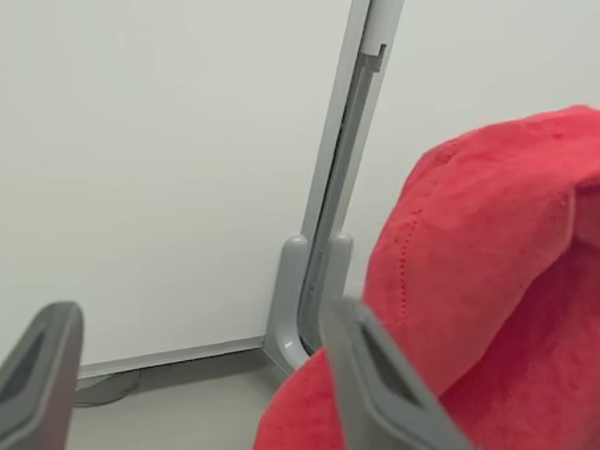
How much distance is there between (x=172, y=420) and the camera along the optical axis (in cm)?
84.1

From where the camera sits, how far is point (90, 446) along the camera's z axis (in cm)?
76.2

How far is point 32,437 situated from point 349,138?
81.1cm

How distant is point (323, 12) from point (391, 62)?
0.405 feet

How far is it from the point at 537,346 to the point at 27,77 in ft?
1.818

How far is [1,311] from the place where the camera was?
694 millimetres

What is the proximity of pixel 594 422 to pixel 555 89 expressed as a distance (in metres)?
0.896

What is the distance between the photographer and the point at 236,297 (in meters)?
0.877

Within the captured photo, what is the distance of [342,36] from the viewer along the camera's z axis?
2.603 ft

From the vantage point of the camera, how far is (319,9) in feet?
2.505

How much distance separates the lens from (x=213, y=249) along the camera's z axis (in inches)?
32.41

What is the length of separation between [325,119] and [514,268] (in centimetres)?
66.9

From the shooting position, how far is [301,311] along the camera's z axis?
95.8 cm

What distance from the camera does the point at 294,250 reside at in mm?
891

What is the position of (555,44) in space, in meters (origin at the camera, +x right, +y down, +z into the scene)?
(0.360, -0.255, 0.978)

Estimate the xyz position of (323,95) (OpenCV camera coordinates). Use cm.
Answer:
(2.8, -15.8, 81.5)

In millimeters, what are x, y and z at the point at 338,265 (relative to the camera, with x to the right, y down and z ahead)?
(55, 60, 946)
